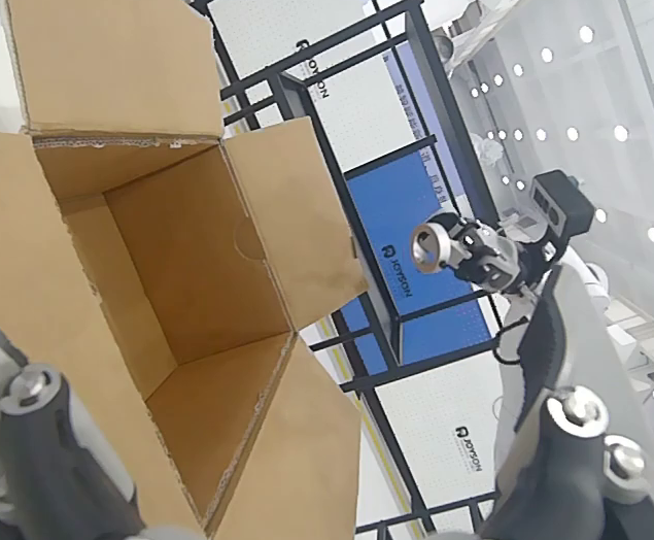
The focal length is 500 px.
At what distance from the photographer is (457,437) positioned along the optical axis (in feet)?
11.661

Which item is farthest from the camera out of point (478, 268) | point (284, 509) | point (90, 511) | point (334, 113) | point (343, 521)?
point (334, 113)

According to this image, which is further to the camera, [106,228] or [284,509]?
[106,228]

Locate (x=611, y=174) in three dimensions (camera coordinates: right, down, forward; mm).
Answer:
(3530, -1181, 6105)

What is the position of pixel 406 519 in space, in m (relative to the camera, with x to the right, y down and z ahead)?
(0.293, 0.923, 1.853)

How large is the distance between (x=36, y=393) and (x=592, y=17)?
6650mm

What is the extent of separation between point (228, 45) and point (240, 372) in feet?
10.094

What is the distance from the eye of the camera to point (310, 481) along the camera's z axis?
38.7 cm

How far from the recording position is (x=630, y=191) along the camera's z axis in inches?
234.35

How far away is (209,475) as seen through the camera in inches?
12.60

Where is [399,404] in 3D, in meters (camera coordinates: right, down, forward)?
(0.509, 0.950, 3.548)

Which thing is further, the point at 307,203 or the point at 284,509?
the point at 307,203

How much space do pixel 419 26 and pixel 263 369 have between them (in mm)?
854

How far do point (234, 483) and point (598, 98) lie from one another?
6714 mm

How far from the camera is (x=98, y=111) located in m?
0.275

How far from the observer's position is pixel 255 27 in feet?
9.938

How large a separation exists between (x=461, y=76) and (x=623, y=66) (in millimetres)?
2165

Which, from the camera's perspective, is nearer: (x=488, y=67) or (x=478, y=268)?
(x=478, y=268)

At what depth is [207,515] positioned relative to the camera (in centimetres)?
27.6

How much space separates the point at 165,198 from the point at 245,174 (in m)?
0.093

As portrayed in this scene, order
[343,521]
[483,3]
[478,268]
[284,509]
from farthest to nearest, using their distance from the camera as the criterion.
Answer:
[483,3], [478,268], [343,521], [284,509]

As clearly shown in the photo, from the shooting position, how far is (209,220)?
53.6 centimetres

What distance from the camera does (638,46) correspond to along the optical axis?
196.00 inches
